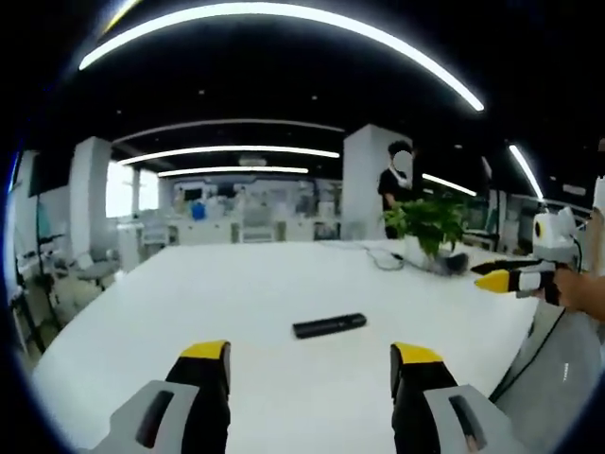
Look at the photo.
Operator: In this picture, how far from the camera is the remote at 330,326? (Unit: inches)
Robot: 14.2
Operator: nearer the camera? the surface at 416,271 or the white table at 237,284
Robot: white table at 237,284
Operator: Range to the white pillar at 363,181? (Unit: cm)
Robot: 327.0
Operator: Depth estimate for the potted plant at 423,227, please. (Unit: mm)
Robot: 693
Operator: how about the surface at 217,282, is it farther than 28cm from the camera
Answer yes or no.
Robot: Yes
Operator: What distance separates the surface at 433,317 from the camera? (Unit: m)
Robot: 0.391
